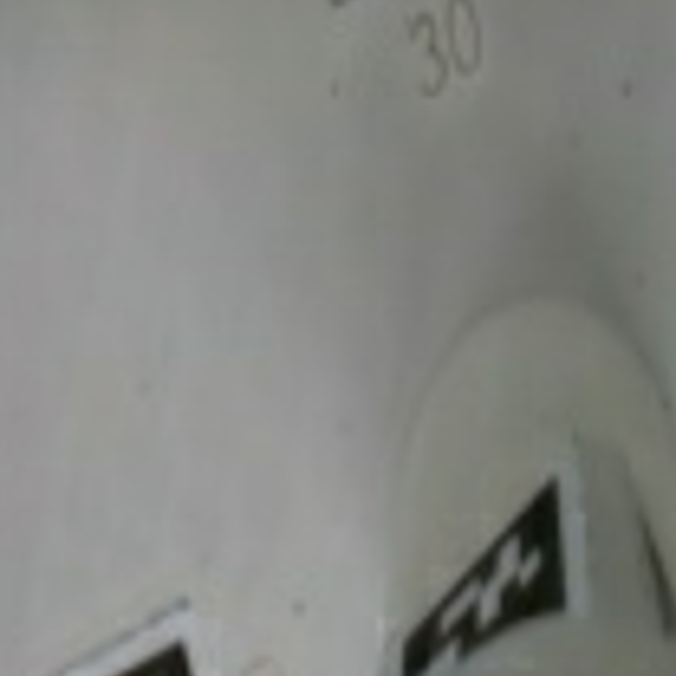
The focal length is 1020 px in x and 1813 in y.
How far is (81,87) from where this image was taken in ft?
0.466

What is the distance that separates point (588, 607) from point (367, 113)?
2.37 inches

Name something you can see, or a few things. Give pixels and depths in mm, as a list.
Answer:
- round disc [16, 354]: 149 mm

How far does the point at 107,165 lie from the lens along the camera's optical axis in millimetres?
143

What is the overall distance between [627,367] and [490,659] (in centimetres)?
5.9

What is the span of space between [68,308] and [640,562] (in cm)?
8.4

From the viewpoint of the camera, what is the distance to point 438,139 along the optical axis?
136 millimetres

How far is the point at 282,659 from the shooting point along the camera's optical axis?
0.493 feet

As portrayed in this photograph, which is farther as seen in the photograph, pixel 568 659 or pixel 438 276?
pixel 438 276

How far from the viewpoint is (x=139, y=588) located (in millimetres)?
151

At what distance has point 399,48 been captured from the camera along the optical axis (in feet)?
0.443

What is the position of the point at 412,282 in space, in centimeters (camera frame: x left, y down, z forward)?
(-1.0, -0.4, 13.9)

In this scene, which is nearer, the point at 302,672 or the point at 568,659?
the point at 568,659

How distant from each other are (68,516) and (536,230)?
0.069 metres

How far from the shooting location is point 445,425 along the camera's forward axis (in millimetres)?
134

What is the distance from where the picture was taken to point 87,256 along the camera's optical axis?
0.145 meters

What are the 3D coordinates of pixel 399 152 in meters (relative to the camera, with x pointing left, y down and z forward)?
(-0.008, -0.014, 0.137)
